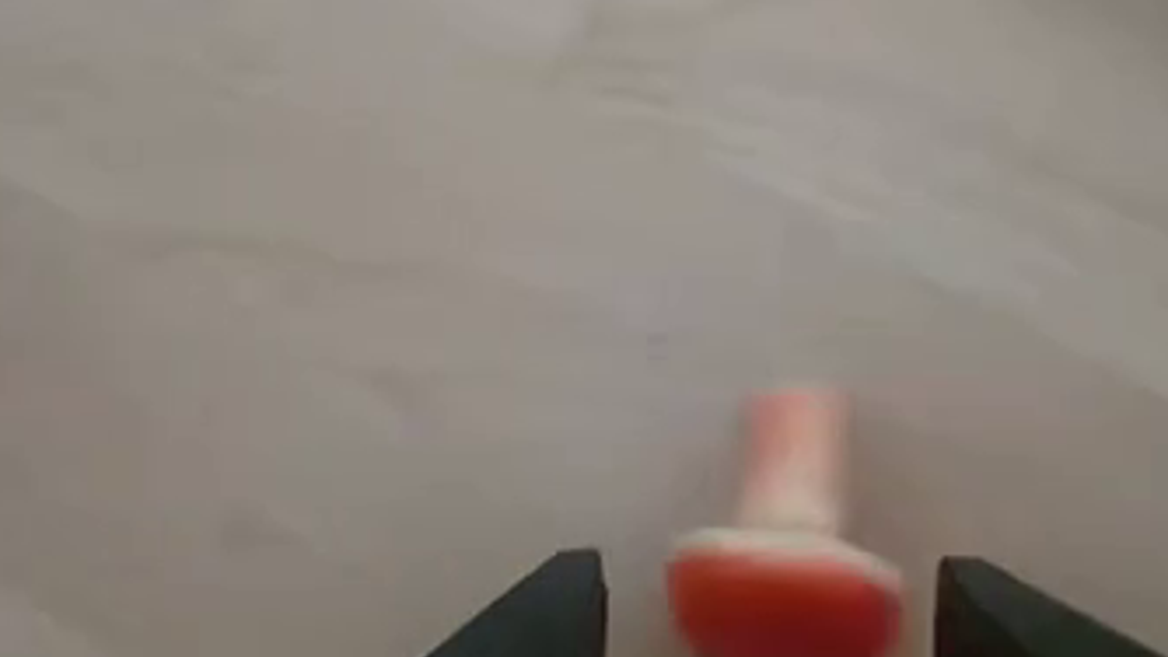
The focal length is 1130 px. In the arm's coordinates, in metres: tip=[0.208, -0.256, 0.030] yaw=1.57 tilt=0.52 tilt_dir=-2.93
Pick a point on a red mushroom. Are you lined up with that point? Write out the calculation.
Red mushroom: pixel (788, 595)
Going straight down, the gripper lands at: (790, 595)
Error right in the image ≈ 0.000 m
Error up in the image ≈ 0.000 m
Image right, in the arm's axes = (cos(yaw), sin(yaw)) = (cos(1.57), sin(1.57)) = (0.001, 1.000)
Image up, in the arm's axes = (-sin(yaw), cos(yaw)) = (-1.000, 0.001)
Move = error right × image right + error up × image up = 0.000 × (0.001, 1.000) + 0.000 × (-1.000, 0.001) = (0.000, 0.000) m
Target = tip + move = (0.208, -0.256) + (0.000, 0.000) = (0.208, -0.256) m
Distance to move = √(0.000² + 0.000²) = 0.000 m
Lined up (within 0.02 m)? 0.000 < 0.02, so yes
